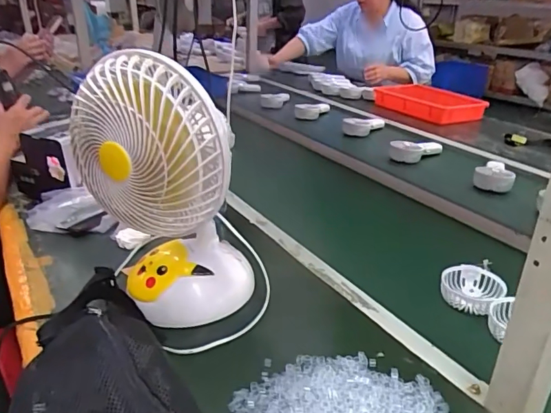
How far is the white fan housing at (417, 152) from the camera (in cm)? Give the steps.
Endpoints: (389, 149), (441, 152)
Real size ≈ 14.8 cm
Apparent size = √((441 − 389)² + (152 − 149)²) = 52 px
Focal length ≈ 470 px
Distance = focal length × real size ÷ apparent size = 470 × 14.8 ÷ 52 = 133.8 cm
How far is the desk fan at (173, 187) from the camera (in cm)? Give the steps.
Endpoints: (118, 50), (210, 324)
Real size ≈ 36.3 cm
Apparent size = √((210 − 118)² + (324 − 50)²) = 289 px
Distance = focal length × real size ÷ apparent size = 470 × 36.3 ÷ 289 = 59.0 cm
